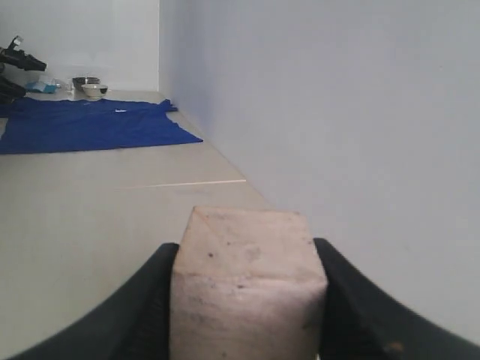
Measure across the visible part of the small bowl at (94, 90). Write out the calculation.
Actual size: about 10.5 cm
Edge pixels: (84, 91), (106, 91)
Size in pixels = 106 - 84 = 22 px
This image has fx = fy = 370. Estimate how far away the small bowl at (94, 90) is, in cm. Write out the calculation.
Depth = focal length * actual size / size in pixels = 370 * 10.5 / 22 = 176.6 cm
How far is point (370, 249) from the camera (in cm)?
55.5
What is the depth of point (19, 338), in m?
0.447
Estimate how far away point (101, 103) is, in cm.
167.6
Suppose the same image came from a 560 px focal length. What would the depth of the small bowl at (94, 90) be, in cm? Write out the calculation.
Depth = focal length * actual size / size in pixels = 560 * 10.5 / 22 = 267.3 cm
